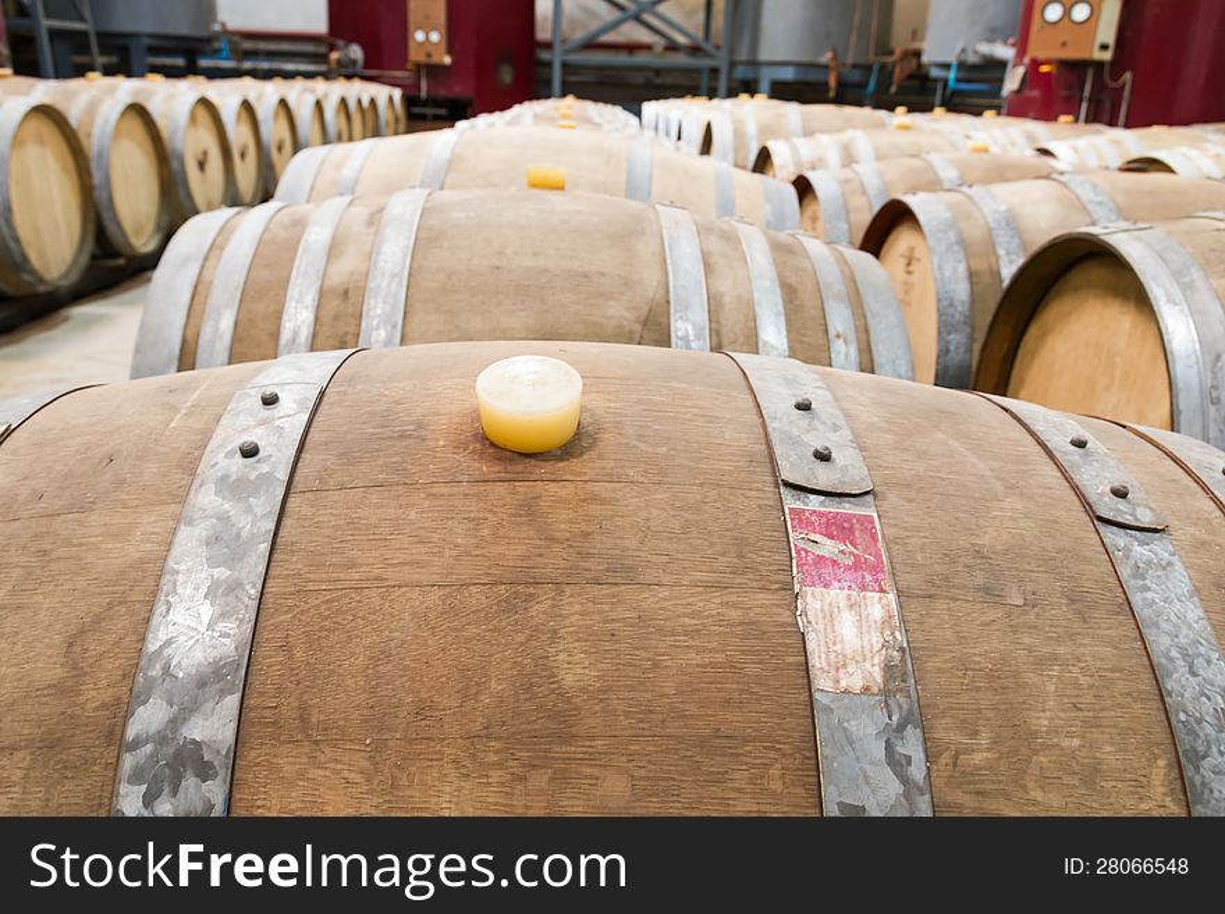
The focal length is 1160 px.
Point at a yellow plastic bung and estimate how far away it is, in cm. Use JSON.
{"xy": [529, 402], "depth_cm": 78.7}
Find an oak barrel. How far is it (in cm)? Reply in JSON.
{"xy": [507, 284], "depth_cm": 138.4}
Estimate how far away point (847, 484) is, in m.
0.791
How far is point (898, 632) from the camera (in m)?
0.713
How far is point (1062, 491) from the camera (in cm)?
84.1
